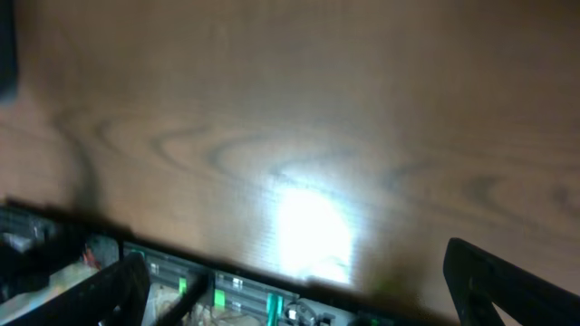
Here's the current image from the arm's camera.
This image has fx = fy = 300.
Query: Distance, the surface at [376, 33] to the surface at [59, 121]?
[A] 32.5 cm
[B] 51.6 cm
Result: B
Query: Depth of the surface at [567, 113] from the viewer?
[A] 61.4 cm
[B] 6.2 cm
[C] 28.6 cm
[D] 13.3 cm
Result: C
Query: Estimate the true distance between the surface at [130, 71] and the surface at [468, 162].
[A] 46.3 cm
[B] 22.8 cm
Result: A
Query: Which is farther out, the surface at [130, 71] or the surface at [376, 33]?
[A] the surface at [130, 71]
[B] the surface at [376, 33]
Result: A
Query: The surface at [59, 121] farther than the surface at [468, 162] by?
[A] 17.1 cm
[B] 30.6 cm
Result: A
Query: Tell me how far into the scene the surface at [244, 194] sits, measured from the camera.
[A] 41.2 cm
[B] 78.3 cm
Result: A
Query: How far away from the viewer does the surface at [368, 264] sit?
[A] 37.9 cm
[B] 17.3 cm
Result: A
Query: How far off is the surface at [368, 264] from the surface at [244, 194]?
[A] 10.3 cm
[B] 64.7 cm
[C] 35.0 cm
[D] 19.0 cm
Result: D
